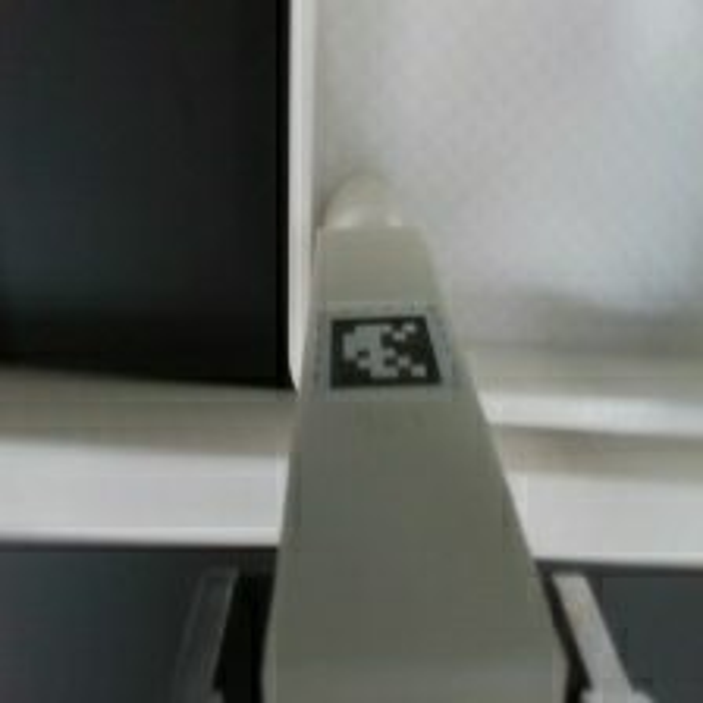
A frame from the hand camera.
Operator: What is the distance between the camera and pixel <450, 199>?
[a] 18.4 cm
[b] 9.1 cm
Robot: a
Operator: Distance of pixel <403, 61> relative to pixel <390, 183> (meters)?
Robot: 0.024 m.
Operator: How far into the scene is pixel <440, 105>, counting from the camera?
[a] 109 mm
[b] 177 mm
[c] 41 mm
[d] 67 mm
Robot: b
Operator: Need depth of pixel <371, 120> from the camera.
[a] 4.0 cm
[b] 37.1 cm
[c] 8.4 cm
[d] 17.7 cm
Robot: d
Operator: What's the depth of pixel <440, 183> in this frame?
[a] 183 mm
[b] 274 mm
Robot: a
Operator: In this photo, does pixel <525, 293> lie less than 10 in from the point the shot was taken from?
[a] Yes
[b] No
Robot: a
